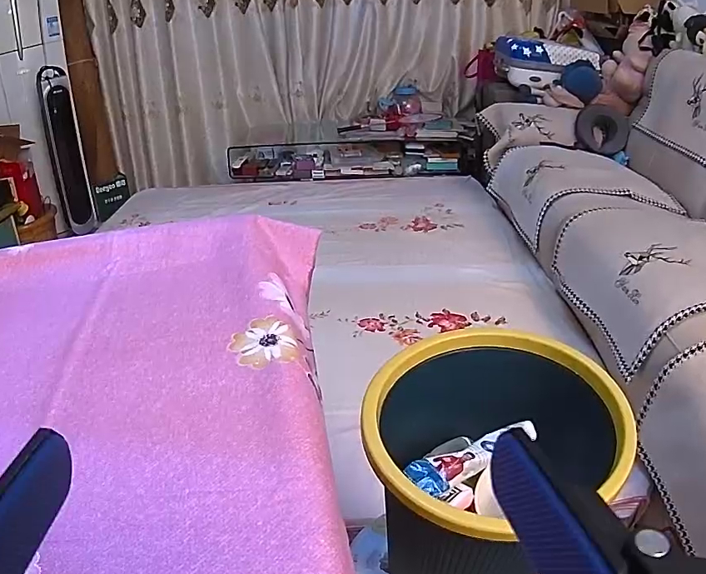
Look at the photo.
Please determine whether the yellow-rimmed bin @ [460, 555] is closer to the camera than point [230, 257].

Yep.

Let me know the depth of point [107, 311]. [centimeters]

47.4 centimeters.

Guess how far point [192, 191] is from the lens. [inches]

104.1 inches.

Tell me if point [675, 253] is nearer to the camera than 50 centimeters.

Nope.

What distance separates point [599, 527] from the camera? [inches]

2.9 inches.

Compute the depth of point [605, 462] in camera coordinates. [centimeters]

38.3 centimeters.

